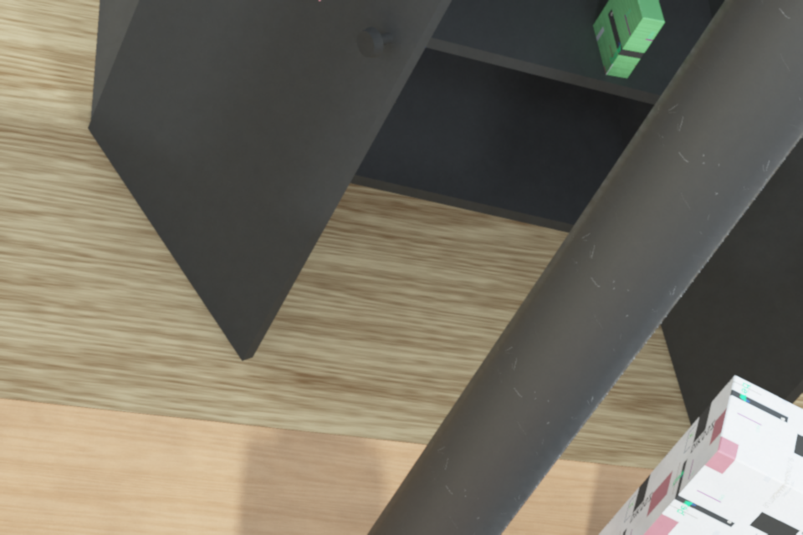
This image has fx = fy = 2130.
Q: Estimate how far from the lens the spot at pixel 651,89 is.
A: 234 centimetres
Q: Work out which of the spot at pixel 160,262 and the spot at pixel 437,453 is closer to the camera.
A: the spot at pixel 437,453
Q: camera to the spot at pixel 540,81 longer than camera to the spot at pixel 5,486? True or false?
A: true
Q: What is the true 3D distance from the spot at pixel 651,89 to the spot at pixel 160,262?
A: 57 centimetres
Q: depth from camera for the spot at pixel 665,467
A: 136 centimetres
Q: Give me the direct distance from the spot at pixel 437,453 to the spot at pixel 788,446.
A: 33 centimetres
